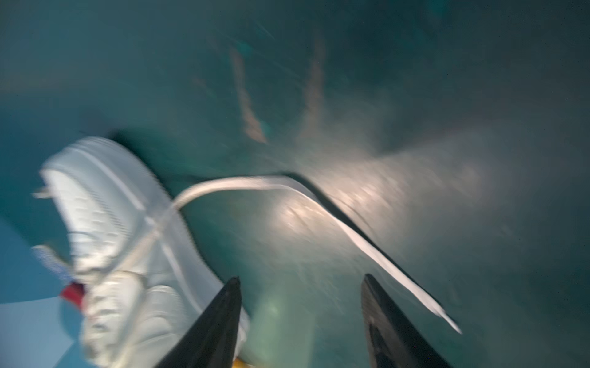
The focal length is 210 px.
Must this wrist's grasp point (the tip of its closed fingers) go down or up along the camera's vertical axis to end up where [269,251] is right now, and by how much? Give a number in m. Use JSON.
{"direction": "down", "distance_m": 0.024}

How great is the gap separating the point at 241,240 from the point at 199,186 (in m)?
0.064

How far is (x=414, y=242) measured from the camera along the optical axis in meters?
0.140

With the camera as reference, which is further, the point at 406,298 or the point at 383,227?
the point at 406,298

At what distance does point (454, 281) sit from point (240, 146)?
0.175 metres

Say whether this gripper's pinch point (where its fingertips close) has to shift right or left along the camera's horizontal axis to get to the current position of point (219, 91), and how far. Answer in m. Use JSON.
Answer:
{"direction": "left", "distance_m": 0.052}

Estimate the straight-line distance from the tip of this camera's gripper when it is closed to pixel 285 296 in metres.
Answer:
0.150

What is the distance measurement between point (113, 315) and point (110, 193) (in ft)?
0.319

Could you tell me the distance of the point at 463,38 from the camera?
89 millimetres

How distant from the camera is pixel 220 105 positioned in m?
0.147

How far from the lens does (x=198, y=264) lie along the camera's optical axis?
0.782 ft

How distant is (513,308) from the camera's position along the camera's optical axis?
0.445ft

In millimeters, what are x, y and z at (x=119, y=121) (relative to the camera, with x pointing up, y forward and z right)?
(40, 194, -167)

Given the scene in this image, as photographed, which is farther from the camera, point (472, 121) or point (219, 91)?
point (219, 91)

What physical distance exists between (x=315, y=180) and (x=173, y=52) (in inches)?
5.04

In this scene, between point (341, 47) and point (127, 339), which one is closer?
point (341, 47)

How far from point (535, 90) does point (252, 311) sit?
1.016ft

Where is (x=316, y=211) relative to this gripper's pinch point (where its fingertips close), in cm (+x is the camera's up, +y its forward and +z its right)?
(2.0, 6.3, 1.6)

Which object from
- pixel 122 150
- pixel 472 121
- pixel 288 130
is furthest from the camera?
pixel 122 150

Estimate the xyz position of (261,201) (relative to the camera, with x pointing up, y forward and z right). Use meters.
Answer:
(-0.027, 0.174, -0.030)

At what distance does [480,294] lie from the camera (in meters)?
0.139

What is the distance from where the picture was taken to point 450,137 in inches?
4.21

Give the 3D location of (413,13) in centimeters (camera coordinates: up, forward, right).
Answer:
(6.4, 9.2, 5.2)

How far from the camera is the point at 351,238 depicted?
156mm

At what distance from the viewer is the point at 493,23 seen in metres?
0.084

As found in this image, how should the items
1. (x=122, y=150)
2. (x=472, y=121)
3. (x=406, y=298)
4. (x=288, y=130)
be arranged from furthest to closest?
(x=122, y=150)
(x=406, y=298)
(x=288, y=130)
(x=472, y=121)

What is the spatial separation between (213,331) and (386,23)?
0.448 feet
